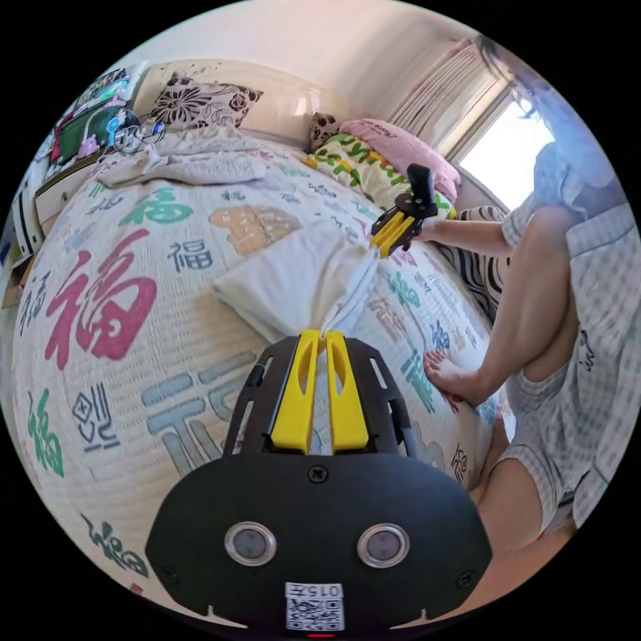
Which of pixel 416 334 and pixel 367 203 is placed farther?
pixel 367 203

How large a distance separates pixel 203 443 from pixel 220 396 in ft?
0.142

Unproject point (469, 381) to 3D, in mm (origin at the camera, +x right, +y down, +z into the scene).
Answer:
(302, 114, 308)

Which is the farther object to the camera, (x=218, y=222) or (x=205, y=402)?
(x=218, y=222)

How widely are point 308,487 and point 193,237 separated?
0.314 m

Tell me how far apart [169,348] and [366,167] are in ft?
3.570

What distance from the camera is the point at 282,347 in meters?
0.103

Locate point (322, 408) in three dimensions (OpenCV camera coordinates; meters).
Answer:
(-0.002, 0.083, 0.180)

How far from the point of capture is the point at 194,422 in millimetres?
122

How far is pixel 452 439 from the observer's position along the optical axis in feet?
0.794

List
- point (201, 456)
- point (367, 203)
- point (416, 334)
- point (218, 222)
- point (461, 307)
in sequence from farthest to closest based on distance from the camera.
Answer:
1. point (367, 203)
2. point (461, 307)
3. point (416, 334)
4. point (218, 222)
5. point (201, 456)

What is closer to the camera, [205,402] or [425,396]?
[205,402]

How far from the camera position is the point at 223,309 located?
0.187 metres

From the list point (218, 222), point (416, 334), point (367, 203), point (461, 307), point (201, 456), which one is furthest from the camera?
point (367, 203)

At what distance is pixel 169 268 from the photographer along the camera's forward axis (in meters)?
0.176

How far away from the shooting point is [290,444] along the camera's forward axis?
0.194 feet

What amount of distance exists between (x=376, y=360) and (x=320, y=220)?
1.295ft

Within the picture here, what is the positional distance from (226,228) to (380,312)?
29.2 centimetres

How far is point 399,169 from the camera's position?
0.735 m

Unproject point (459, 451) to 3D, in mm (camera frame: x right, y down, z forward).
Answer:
(245, 224, 235)

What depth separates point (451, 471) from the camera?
0.204 meters

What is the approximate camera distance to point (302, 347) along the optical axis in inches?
4.13

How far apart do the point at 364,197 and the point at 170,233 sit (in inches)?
33.21
